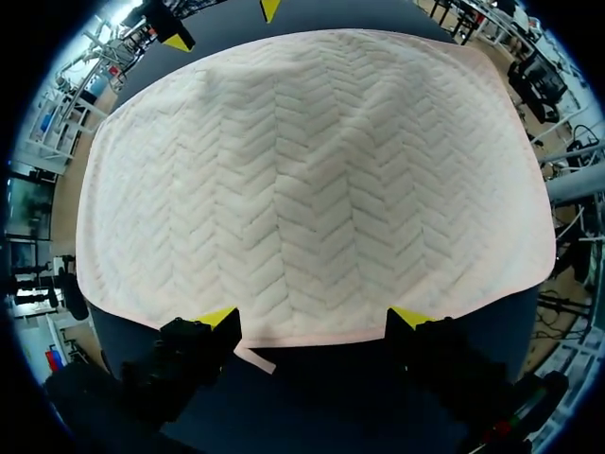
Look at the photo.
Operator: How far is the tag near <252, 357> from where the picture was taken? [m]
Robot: 0.127 m or so.
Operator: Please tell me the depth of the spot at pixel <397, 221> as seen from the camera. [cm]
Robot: I'd estimate 13.8 cm.
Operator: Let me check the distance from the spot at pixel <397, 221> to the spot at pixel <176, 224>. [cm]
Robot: Roughly 18.2 cm in a straight line.
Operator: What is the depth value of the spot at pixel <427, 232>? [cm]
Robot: Its depth is about 13.7 cm.
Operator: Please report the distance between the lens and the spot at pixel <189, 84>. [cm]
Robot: I'd estimate 15.9 cm.
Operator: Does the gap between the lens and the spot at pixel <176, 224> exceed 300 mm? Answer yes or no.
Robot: No
